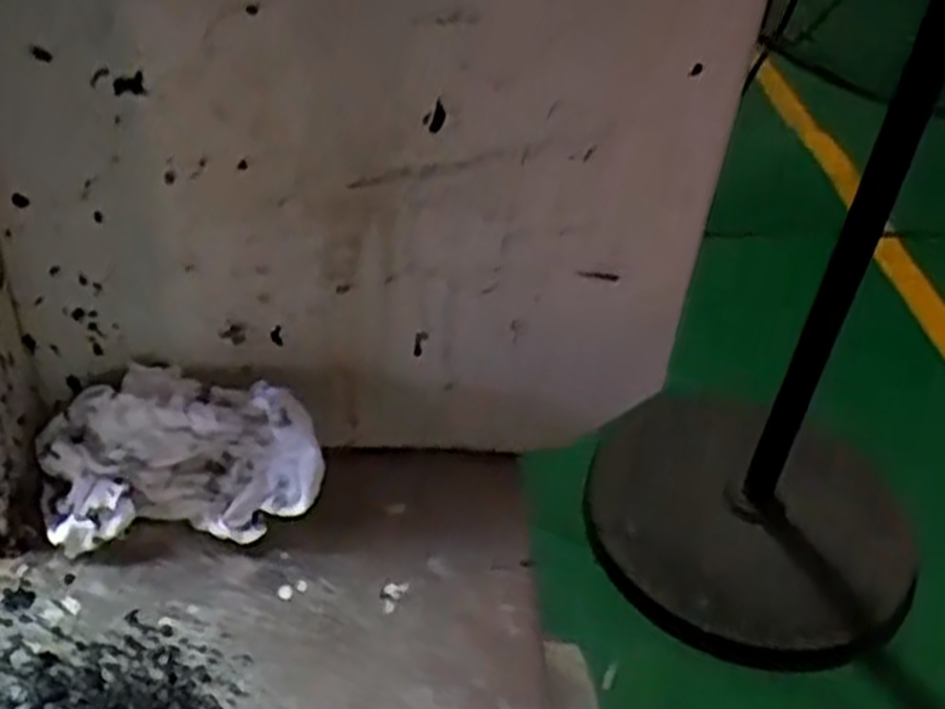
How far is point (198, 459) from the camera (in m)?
0.281
